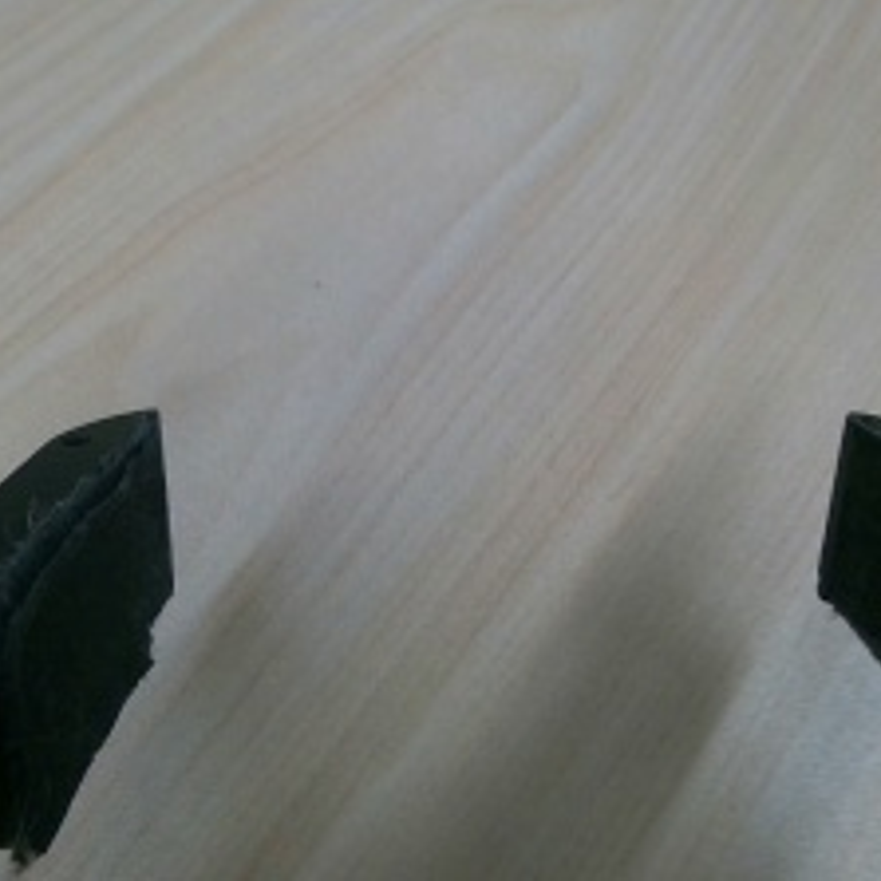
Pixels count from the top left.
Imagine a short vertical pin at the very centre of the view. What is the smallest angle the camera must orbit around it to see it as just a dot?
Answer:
21°
